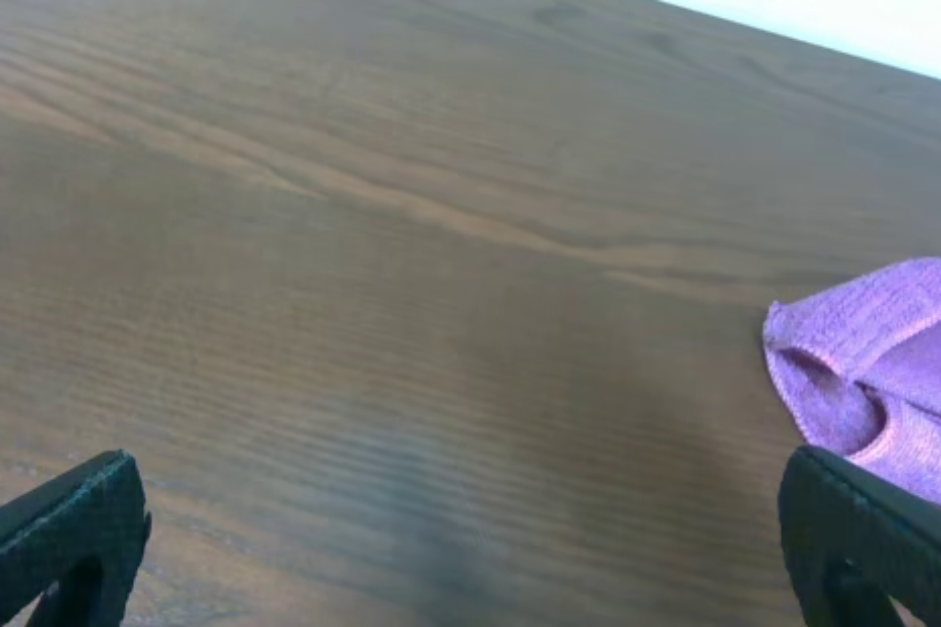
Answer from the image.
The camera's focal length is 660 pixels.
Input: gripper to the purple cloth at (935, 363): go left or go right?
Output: right
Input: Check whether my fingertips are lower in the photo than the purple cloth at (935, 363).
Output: yes
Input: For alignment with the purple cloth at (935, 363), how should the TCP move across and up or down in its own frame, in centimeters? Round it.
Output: right by 21 centimeters and down by 8 centimeters
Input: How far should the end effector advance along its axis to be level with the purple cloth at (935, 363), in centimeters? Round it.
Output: ~16 centimeters
